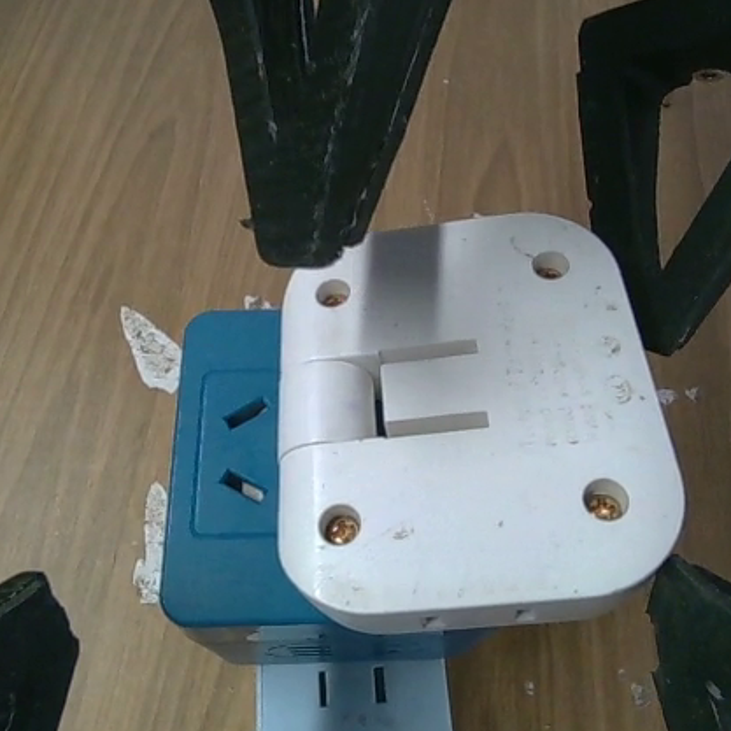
> Moving forward 20 millimeters along where it's aimed, does the hand stay short of the white adapter?
No
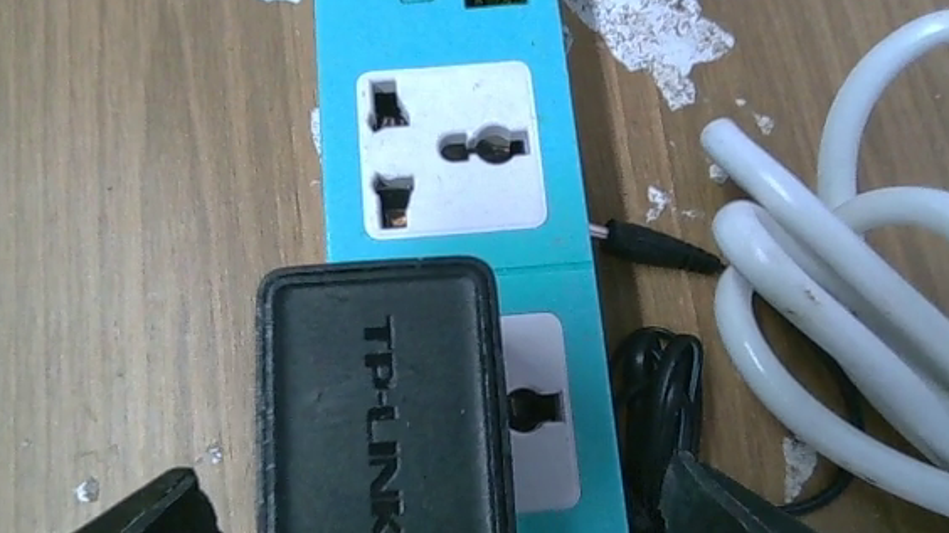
> Moving forward 72 millimeters along where it's aimed, does the hand stay short of the teal power strip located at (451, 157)?
No
